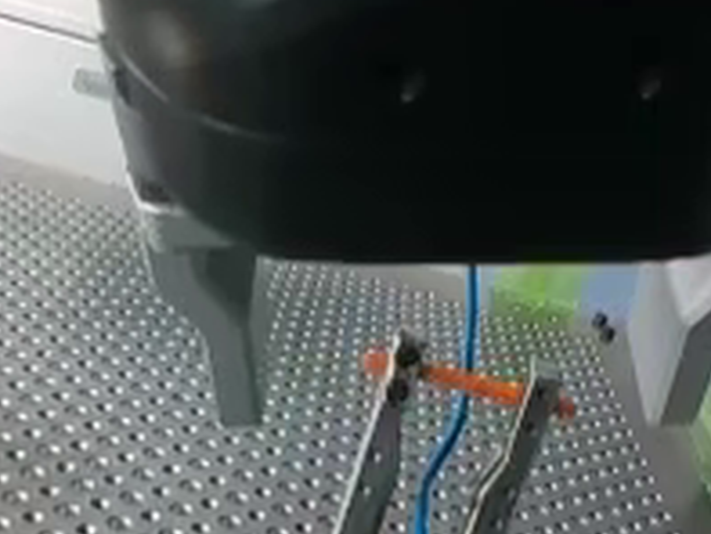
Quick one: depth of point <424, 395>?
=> 61.2 centimeters.
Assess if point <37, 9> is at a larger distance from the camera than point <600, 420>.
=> Yep.
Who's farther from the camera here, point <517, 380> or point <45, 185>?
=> Point <45, 185>.
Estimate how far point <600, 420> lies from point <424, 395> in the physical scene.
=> 11.7 centimeters.
